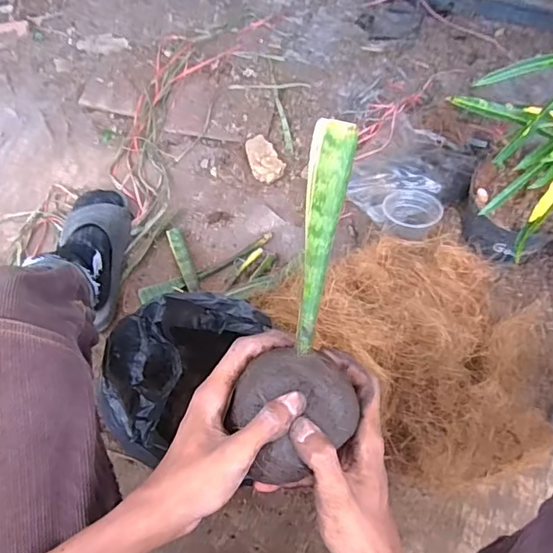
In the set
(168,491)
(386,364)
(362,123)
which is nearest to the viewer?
(168,491)

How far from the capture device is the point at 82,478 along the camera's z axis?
13.58 inches

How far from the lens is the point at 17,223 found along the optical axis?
35.98 inches

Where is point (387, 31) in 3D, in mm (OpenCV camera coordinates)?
(218, -495, 1217)

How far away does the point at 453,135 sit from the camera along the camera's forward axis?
0.993 m

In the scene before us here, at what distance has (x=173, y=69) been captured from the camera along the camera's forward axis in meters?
1.124

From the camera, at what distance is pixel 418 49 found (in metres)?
1.180

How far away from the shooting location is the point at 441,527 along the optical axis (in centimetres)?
71.6

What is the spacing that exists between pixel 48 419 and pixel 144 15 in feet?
3.584

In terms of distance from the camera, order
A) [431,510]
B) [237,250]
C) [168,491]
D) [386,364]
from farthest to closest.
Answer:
[237,250] → [431,510] → [386,364] → [168,491]

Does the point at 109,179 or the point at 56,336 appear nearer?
the point at 56,336

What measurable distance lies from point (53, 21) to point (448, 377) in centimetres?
112.6

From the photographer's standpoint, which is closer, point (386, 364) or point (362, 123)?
point (386, 364)

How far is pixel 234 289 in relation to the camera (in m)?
0.861

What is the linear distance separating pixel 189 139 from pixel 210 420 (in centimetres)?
81.7

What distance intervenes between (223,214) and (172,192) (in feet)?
0.354

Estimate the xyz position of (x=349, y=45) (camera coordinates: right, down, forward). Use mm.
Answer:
(139, -468, 1199)

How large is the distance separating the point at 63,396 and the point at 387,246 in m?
0.579

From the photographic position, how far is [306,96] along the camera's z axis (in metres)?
1.120

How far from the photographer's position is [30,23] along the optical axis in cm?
118.7

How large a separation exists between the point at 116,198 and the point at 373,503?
2.493ft

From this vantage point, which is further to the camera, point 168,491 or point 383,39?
point 383,39

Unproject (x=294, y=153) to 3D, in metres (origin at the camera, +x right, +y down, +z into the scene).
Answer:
(0.024, -0.225, 1.048)
